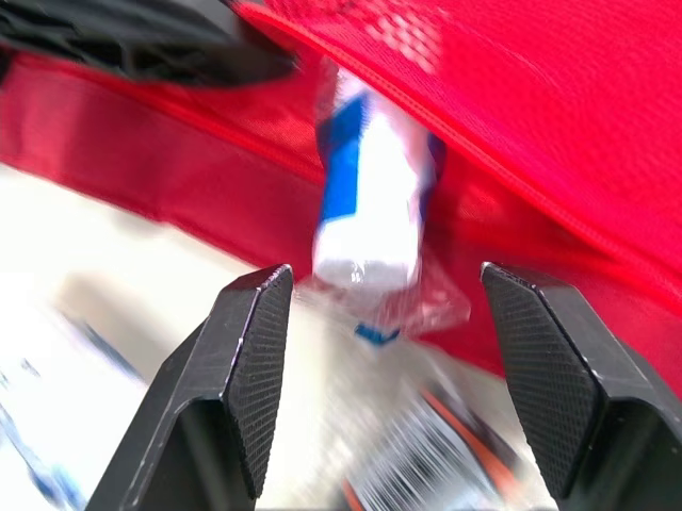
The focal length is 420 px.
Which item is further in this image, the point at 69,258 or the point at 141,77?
the point at 69,258

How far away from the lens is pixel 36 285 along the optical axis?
0.143 metres

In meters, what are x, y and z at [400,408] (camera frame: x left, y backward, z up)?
(-0.017, -0.120, -0.044)

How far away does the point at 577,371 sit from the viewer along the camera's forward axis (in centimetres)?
6.2

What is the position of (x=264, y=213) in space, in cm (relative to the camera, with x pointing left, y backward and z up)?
(2.5, -13.9, 1.3)

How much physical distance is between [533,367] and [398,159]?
0.058 metres

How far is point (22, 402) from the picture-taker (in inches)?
5.11

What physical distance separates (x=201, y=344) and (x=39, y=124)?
5.62 inches

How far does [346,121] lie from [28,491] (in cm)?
14.0

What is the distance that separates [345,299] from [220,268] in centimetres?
4.7

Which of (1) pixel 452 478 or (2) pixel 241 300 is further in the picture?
(1) pixel 452 478

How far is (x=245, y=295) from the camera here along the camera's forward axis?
0.077 metres

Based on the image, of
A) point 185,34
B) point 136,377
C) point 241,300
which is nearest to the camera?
point 241,300

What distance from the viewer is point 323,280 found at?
11.6 cm

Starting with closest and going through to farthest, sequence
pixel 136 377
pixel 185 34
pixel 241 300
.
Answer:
pixel 241 300
pixel 185 34
pixel 136 377

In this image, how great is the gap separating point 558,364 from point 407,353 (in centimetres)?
6.1

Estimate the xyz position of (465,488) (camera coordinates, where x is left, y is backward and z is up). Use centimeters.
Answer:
(-3.3, -11.0, -6.2)

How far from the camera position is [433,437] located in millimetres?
116

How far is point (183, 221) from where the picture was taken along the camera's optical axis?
14.4 cm

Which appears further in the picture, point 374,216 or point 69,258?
point 69,258

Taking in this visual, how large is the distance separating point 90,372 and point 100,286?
0.028 metres

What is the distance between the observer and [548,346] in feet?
0.228

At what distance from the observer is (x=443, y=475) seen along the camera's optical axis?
0.367 feet
